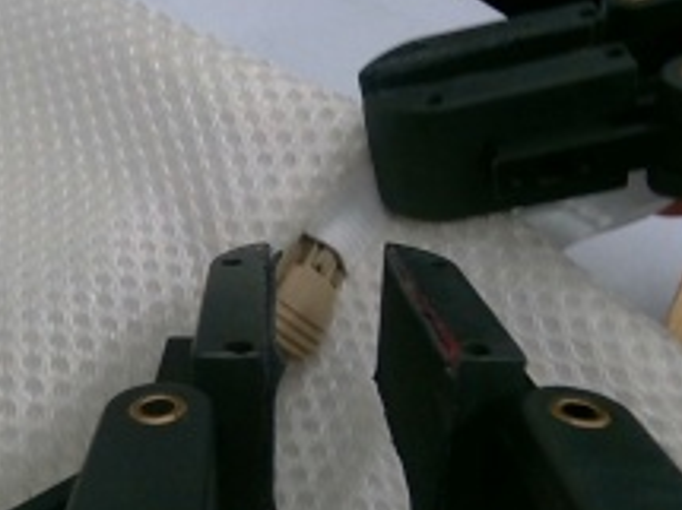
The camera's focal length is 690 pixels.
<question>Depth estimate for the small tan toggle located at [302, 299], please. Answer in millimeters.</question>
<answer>117 mm.</answer>
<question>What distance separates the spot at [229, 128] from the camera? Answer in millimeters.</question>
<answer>Roughly 141 mm.</answer>
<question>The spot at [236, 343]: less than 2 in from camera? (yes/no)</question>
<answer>No.</answer>
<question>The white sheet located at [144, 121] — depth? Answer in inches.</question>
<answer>About 5.8 in from the camera.</answer>
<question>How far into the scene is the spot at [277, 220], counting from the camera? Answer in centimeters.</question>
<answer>13.2 cm.</answer>
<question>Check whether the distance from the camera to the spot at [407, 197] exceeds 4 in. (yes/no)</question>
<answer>Yes.</answer>
